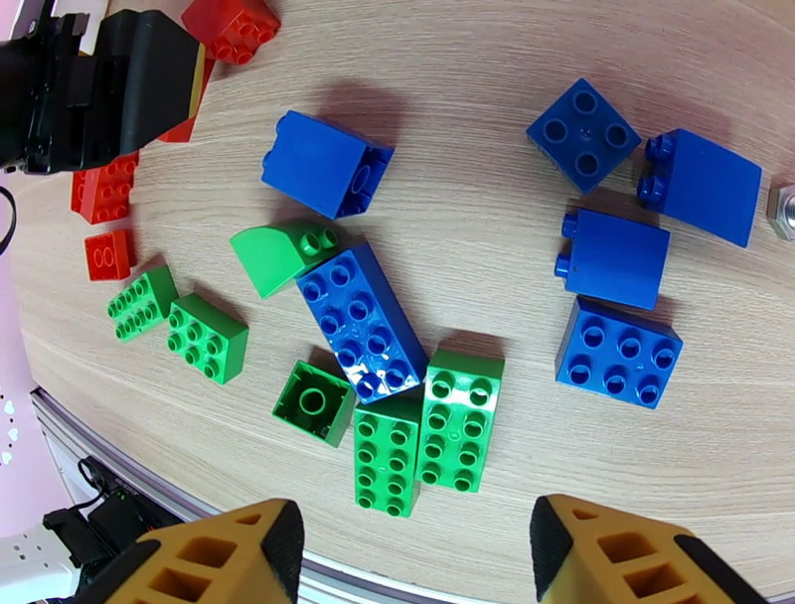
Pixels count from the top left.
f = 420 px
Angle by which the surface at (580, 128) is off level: 6 deg
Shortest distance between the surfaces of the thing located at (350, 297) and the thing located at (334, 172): 0.5 inches
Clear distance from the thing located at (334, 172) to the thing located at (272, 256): 0.5 inches
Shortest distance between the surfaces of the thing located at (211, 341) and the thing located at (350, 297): 2.2 inches
